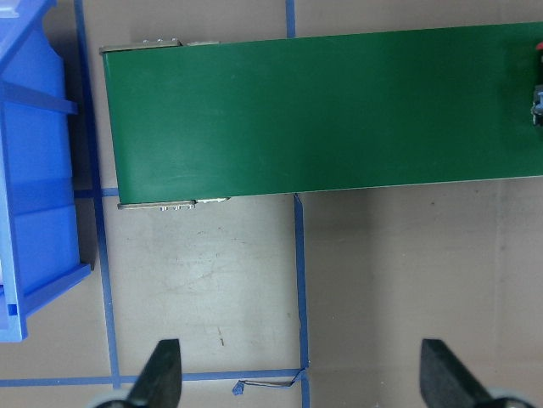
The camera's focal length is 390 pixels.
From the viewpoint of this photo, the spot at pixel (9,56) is 33.7 cm away.
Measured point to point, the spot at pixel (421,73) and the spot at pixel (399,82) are 2.3 cm apart.
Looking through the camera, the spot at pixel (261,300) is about 48.6 cm away.
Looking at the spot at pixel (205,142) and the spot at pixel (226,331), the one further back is the spot at pixel (226,331).
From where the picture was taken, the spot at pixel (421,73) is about 38.6 cm away.
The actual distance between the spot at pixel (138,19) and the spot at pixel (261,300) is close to 35.8 cm.
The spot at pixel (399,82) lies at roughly 38.6 cm from the camera.
